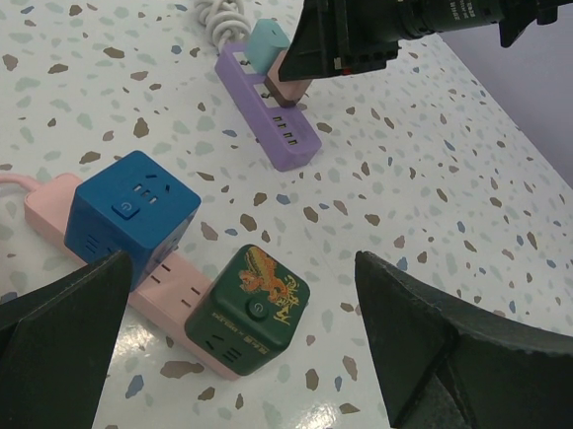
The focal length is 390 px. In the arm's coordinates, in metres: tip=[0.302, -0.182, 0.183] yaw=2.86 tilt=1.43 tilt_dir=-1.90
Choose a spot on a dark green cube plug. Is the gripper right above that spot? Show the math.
Dark green cube plug: pixel (247, 320)
Where the gripper would land: (175, 344)
Gap right in the picture ≈ 0.029 m
Gap up in the picture ≈ 0.001 m
Picture right, in the arm's axes = (cos(yaw), sin(yaw)) = (cos(2.86), sin(2.86)) = (-0.961, 0.278)
Picture up, in the arm's axes = (-sin(yaw), cos(yaw)) = (-0.278, -0.961)
Move = gap right × picture right + gap up × picture up = 0.029 × (-0.961, 0.278) + 0.001 × (-0.278, -0.961) = (-0.028, 0.007) m
New position = tip + move = (0.302, -0.182) + (-0.028, 0.007) = (0.274, -0.175) m
Distance to move = √((-0.028)² + 0.007²) = 0.029 m
Lined up (within 0.02 m)? 0.029 ≥ 0.02, so no
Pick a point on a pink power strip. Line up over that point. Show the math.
Pink power strip: pixel (172, 291)
Where the gripper would land: (175, 344)
Gap right in the picture ≈ -0.009 m
Gap up in the picture ≈ 0.034 m
Picture right, in the arm's axes = (cos(yaw), sin(yaw)) = (cos(2.86), sin(2.86)) = (-0.961, 0.278)
Picture up, in the arm's axes = (-sin(yaw), cos(yaw)) = (-0.278, -0.961)
Move = gap right × picture right + gap up × picture up = -0.009 × (-0.961, 0.278) + 0.034 × (-0.278, -0.961) = (-0.001, -0.035) m
New position = tip + move = (0.302, -0.182) + (-0.001, -0.035) = (0.301, -0.217) m
Distance to move = √((-0.001)² + (-0.035)²) = 0.035 m
Lined up to begin with (within 0.02 m)? 0.035 ≥ 0.02, so no
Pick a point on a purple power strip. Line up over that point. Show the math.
Purple power strip: pixel (284, 132)
Where the gripper would land: (175, 344)
Gap right in the picture ≈ 0.084 m
Gap up in the picture ≈ 0.212 m
Picture right, in the arm's axes = (cos(yaw), sin(yaw)) = (cos(2.86), sin(2.86)) = (-0.961, 0.278)
Picture up, in the arm's axes = (-sin(yaw), cos(yaw)) = (-0.278, -0.961)
Move = gap right × picture right + gap up × picture up = 0.084 × (-0.961, 0.278) + 0.212 × (-0.278, -0.961) = (-0.140, -0.180) m
New position = tip + move = (0.302, -0.182) + (-0.140, -0.180) = (0.162, -0.362) m
Distance to move = √((-0.140)² + (-0.180)²) = 0.228 m
Lined up to begin with (within 0.02 m)? 0.228 ≥ 0.02, so no
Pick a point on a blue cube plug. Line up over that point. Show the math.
Blue cube plug: pixel (132, 207)
Where the gripper would land: (175, 344)
Gap right in the picture ≈ -0.045 m
Gap up in the picture ≈ 0.060 m
Picture right, in the arm's axes = (cos(yaw), sin(yaw)) = (cos(2.86), sin(2.86)) = (-0.961, 0.278)
Picture up, in the arm's axes = (-sin(yaw), cos(yaw)) = (-0.278, -0.961)
Move = gap right × picture right + gap up × picture up = -0.045 × (-0.961, 0.278) + 0.060 × (-0.278, -0.961) = (0.027, -0.070) m
New position = tip + move = (0.302, -0.182) + (0.027, -0.070) = (0.329, -0.252) m
Distance to move = √(0.027² + (-0.070)²) = 0.075 m
Lined up to begin with (within 0.02 m)? 0.075 ≥ 0.02, so no
